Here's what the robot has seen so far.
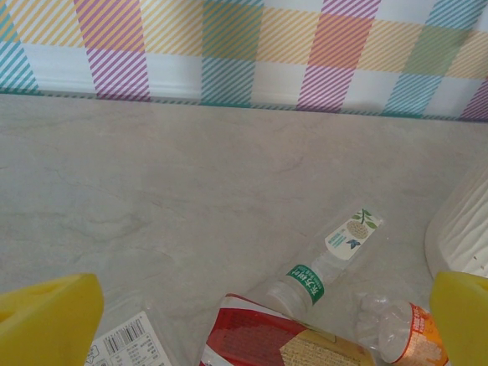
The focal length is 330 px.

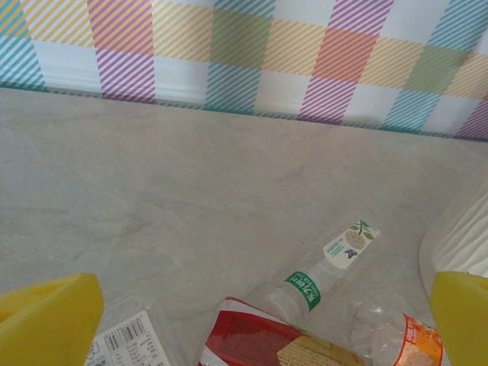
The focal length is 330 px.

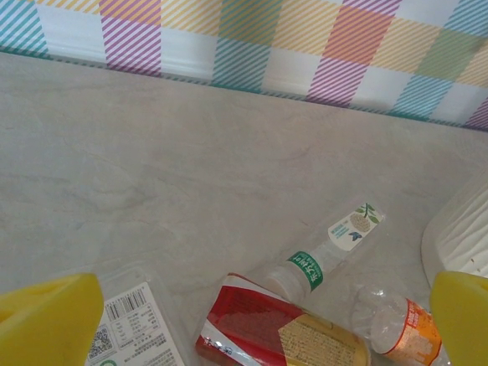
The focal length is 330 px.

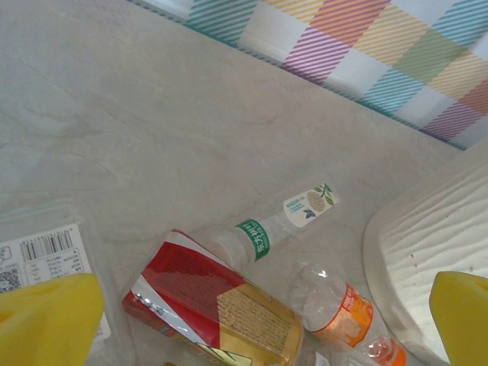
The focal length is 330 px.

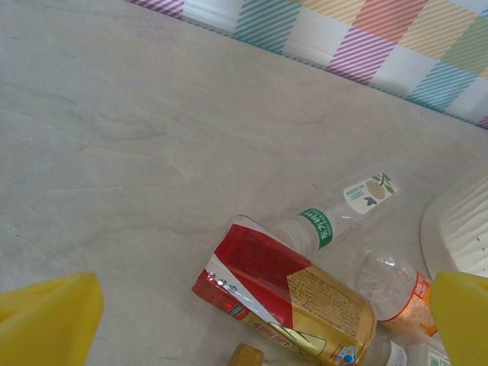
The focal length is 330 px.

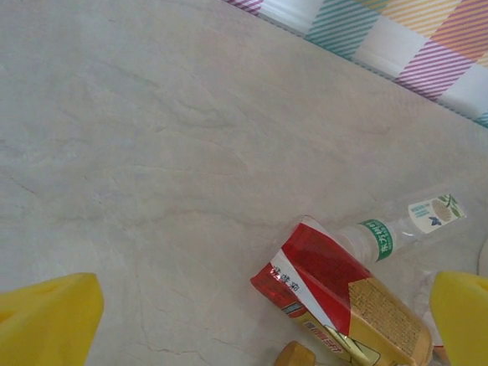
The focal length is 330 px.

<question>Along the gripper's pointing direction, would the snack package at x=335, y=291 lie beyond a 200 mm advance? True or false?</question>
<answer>false</answer>
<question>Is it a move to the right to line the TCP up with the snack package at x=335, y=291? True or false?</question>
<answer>true</answer>
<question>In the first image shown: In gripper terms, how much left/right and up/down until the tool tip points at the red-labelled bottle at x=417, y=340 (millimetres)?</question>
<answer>I'd say 137 mm right and 195 mm down.</answer>
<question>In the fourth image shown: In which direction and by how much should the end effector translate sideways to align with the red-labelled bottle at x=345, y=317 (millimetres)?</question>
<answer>Close to 77 mm right.</answer>
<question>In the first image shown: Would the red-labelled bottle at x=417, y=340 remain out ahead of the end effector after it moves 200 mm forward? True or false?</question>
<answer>false</answer>
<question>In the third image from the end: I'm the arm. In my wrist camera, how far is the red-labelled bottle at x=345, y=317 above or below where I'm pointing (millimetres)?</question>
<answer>I'd say 188 mm down.</answer>
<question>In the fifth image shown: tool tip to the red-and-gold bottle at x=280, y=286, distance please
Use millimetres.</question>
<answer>161 mm away.</answer>
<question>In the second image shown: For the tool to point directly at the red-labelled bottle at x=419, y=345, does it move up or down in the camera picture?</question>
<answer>Down, toward the red-labelled bottle at x=419, y=345.</answer>
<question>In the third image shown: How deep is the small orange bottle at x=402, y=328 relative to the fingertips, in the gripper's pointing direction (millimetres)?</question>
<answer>Close to 136 mm.</answer>
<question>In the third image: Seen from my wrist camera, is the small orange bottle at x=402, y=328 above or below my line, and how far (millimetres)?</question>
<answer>Around 194 mm down, I think.</answer>
